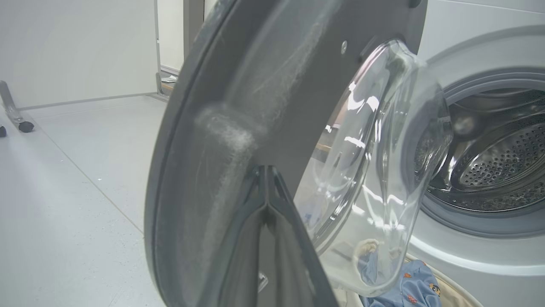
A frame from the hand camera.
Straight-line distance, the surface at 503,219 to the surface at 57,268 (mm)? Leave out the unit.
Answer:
1072
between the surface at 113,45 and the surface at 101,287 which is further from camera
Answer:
surface at 113,45
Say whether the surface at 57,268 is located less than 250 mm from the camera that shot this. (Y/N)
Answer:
N
